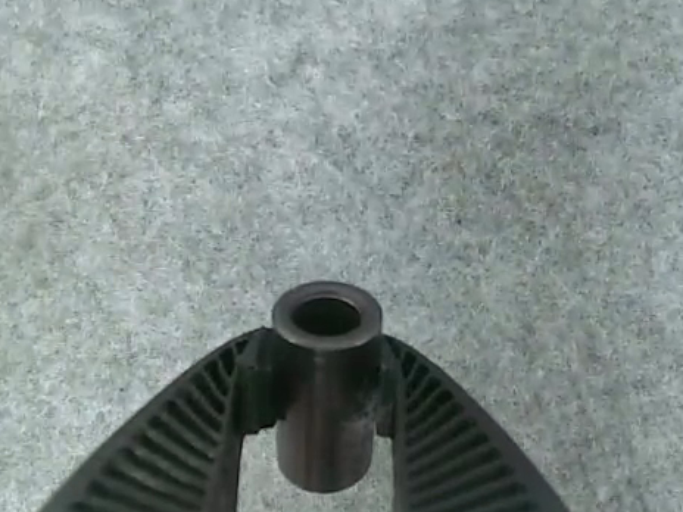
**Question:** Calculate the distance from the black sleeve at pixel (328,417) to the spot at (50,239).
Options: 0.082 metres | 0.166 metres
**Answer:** 0.166 metres

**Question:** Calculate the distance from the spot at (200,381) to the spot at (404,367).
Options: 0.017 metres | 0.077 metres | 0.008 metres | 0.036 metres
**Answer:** 0.036 metres

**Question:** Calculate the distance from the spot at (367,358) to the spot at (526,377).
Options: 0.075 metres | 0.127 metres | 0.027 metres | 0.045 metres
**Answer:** 0.127 metres

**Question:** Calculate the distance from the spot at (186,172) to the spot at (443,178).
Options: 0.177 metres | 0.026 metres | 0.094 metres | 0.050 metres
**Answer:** 0.094 metres

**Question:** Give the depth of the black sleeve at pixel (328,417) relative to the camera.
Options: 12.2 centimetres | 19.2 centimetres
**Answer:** 12.2 centimetres

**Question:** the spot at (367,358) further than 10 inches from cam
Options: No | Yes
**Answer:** No

